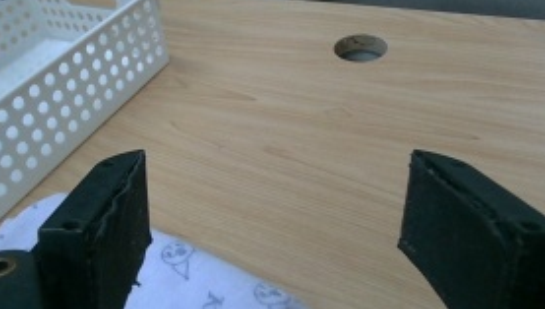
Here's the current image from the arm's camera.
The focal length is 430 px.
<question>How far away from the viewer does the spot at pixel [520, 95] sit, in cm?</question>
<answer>34.2 centimetres.</answer>
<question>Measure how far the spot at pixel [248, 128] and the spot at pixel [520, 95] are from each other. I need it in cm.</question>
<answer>21.1 centimetres.</answer>
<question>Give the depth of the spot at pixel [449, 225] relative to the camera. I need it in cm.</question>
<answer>8.4 centimetres.</answer>
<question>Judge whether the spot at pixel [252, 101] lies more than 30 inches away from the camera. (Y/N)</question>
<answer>N.</answer>
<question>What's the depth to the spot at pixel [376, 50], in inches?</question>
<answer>16.1 inches.</answer>
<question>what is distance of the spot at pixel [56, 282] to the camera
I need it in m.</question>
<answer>0.065 metres.</answer>
